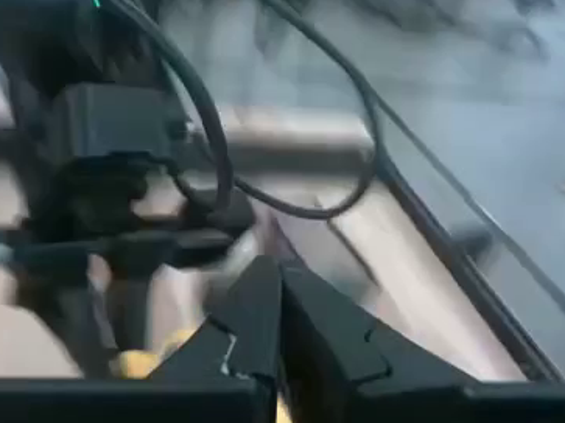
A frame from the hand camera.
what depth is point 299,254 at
Maybe 56.0 cm.

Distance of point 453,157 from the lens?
Close to 293.7 cm.

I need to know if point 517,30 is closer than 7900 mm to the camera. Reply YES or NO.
YES

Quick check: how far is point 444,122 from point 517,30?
Around 186.7 cm, point to point.

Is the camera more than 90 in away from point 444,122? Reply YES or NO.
YES

